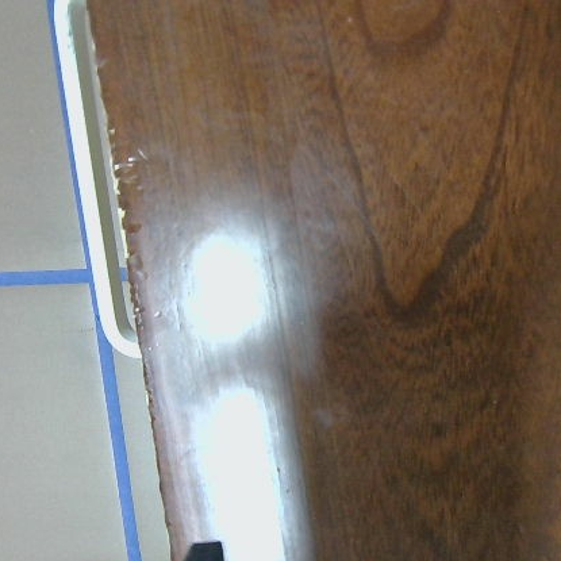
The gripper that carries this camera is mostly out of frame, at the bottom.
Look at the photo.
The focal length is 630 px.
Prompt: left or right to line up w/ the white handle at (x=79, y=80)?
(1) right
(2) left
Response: 2

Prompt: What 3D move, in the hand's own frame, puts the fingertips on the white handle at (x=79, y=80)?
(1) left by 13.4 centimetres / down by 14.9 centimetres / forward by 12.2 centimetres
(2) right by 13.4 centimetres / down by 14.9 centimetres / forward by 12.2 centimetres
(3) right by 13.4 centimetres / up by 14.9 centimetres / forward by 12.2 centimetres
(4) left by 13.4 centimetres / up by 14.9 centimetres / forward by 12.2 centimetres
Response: 4

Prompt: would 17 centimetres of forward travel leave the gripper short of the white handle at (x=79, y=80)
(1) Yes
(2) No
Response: 2

